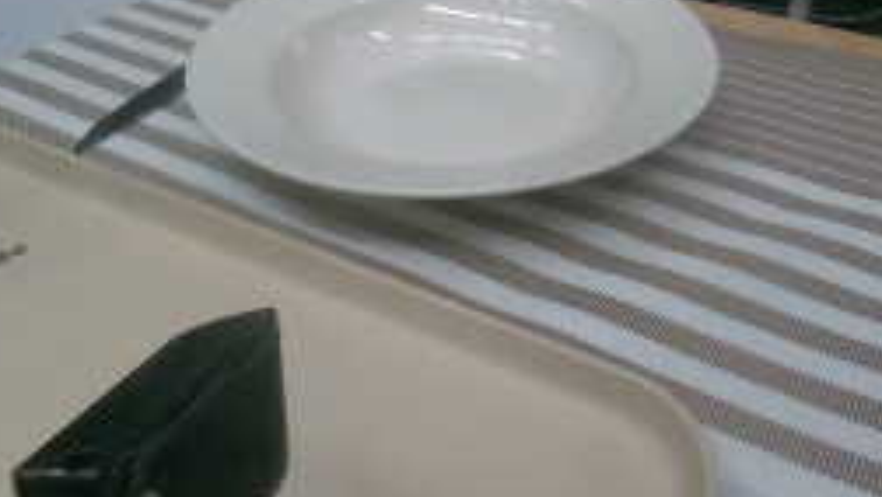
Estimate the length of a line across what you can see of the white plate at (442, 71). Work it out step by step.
Actual size: about 20.5 cm
Edge pixels: (190, 73), (715, 73)
Size in the image = 715 - 190 = 525 px
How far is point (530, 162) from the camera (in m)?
0.266
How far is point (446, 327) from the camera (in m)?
0.235
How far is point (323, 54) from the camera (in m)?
0.343
